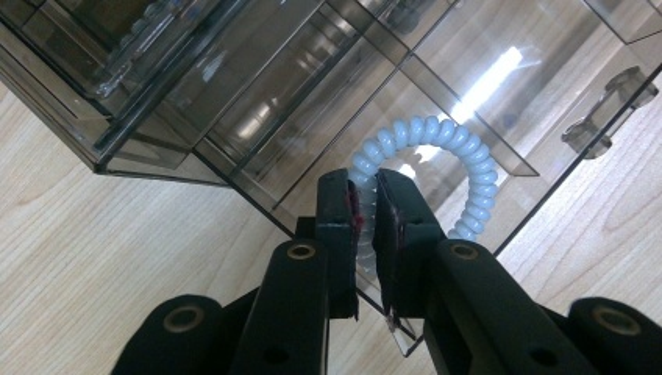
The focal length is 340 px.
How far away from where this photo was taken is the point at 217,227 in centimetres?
17.1

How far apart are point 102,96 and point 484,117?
0.518ft

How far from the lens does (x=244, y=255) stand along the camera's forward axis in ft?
0.559

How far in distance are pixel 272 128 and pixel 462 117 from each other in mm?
95

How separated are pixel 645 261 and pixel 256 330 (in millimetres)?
197

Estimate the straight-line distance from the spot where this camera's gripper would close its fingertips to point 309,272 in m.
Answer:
0.049

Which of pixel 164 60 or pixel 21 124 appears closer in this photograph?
pixel 164 60

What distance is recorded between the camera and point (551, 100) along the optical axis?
165mm

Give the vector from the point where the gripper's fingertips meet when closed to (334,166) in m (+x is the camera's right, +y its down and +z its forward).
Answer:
(-0.008, -0.018, 0.056)

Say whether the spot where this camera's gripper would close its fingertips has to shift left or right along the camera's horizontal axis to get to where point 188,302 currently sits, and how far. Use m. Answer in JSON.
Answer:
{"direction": "left", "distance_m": 0.035}

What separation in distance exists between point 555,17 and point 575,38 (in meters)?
0.014

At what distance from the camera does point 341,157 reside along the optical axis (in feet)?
0.555

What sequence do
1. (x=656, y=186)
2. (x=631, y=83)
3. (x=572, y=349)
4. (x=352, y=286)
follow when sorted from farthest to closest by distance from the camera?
(x=656, y=186)
(x=631, y=83)
(x=352, y=286)
(x=572, y=349)

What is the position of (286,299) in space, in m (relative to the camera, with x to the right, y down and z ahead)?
(-0.008, 0.020, 0.060)

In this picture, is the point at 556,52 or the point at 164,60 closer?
the point at 164,60

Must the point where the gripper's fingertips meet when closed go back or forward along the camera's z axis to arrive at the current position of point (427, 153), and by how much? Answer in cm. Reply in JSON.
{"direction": "forward", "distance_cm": 5.4}

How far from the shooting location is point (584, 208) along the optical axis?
0.164 m

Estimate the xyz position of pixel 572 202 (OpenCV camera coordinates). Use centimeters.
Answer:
(11.8, 0.7, 16.4)

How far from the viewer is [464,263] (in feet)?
0.228

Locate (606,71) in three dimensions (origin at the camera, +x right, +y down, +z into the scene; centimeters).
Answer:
(11.4, -4.8, 13.9)

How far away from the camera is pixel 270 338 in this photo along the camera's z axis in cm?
5.2

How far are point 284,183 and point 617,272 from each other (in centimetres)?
16.7

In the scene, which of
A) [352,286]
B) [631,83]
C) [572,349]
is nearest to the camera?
[572,349]

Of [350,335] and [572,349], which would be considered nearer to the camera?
[572,349]

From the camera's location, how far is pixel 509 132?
166 mm

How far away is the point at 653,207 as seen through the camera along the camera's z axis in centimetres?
16.3

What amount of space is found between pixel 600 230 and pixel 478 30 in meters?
0.115
